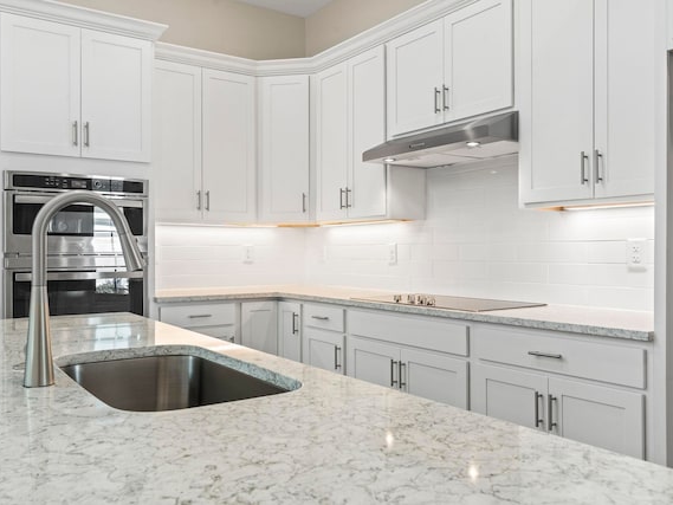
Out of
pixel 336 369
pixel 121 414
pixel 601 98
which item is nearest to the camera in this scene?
pixel 121 414

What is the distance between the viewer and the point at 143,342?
179 cm

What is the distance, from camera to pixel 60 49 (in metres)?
3.44

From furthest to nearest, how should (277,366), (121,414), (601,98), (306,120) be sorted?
(306,120)
(601,98)
(277,366)
(121,414)

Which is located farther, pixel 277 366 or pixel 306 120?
pixel 306 120

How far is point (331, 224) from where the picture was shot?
14.5 ft

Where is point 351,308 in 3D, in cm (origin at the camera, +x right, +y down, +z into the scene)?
(9, 31, 349)

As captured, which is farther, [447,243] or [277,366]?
[447,243]

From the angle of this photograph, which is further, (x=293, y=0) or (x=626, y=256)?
(x=293, y=0)

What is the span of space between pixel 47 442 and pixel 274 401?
1.26 feet

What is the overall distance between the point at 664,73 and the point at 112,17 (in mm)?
2878

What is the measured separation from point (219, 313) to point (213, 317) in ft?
0.15

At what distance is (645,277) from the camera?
2751 mm

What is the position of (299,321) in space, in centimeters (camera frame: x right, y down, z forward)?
(-23, 44, 396)

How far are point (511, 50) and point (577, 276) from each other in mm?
1125

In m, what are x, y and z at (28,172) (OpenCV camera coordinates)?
(-1.68, -0.44, 3.35)

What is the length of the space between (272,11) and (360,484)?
485 cm

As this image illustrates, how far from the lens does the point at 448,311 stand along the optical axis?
284 centimetres

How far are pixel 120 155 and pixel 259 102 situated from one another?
1196 millimetres

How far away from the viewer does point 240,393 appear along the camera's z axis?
4.95 ft

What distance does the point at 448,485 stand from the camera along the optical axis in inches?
28.6

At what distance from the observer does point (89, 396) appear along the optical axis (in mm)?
1167

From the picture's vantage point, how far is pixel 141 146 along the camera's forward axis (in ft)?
12.1
